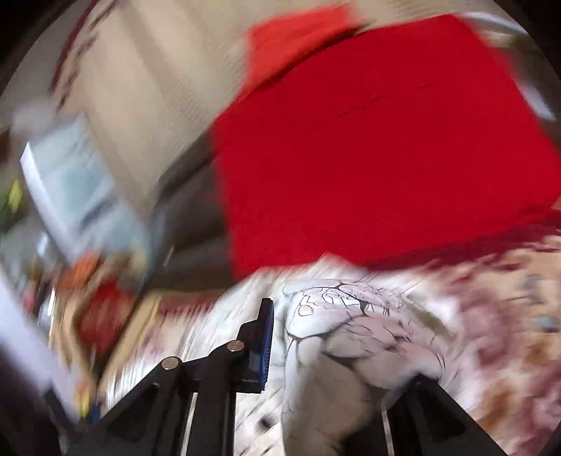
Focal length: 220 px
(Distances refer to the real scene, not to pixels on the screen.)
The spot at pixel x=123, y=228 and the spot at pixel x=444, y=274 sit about 1390 millimetres from each other.
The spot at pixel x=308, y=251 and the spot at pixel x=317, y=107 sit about 313 millimetres from each other.
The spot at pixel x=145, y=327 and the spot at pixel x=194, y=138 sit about 780 millimetres from each other.
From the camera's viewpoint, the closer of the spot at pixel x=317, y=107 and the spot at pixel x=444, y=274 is the spot at pixel x=444, y=274.
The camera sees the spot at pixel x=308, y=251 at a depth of 430 millimetres.
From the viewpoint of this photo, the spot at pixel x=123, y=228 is 1004 millimetres away.
